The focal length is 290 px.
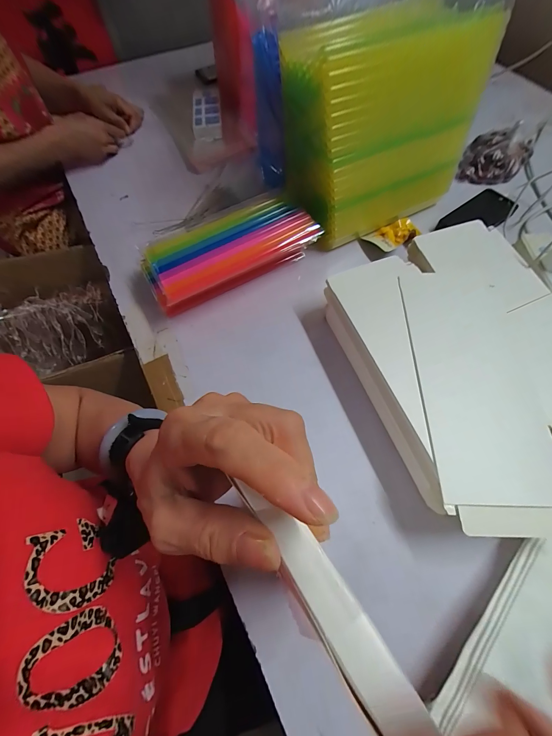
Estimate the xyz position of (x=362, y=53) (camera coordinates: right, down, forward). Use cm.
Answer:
(10.5, -38.3, 35.7)

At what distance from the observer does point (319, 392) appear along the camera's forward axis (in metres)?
0.47

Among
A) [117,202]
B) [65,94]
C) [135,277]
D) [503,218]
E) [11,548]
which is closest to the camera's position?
[11,548]

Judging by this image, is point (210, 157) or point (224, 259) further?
point (210, 157)

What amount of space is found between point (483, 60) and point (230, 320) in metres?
0.51

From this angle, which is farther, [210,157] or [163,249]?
[210,157]

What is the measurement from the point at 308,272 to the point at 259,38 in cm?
37.5

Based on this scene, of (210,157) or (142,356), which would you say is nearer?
(142,356)

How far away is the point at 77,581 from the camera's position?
0.18 m

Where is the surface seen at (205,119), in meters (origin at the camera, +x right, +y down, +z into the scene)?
(-0.172, -0.606, 0.715)

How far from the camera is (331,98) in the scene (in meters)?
0.37

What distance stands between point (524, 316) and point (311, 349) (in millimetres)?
301

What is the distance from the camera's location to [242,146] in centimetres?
70.8

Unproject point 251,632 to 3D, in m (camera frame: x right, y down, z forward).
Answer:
(-0.027, 0.287, 0.319)

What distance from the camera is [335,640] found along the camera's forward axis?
0.335 feet

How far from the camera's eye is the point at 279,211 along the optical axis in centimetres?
49.5

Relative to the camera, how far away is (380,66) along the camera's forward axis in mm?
378

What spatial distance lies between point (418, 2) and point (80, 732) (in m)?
0.70

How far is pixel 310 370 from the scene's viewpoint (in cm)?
47.9

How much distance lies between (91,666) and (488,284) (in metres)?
0.57

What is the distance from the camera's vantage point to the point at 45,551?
0.567ft

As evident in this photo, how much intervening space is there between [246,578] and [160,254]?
1.509ft

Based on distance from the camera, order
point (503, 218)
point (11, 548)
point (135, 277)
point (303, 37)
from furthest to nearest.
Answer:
point (503, 218)
point (135, 277)
point (303, 37)
point (11, 548)
